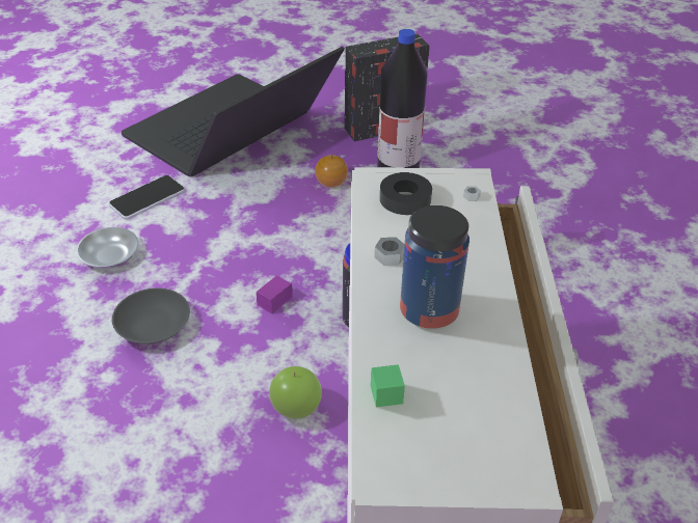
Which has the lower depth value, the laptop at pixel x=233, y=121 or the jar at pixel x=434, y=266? Pretty sure it's the jar.
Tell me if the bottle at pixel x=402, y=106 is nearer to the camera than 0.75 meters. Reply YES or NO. NO
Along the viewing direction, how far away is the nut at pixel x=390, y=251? It's 0.98 meters away.
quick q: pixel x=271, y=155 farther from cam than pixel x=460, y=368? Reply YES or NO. YES
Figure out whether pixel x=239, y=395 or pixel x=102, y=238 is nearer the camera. Should be pixel x=239, y=395.
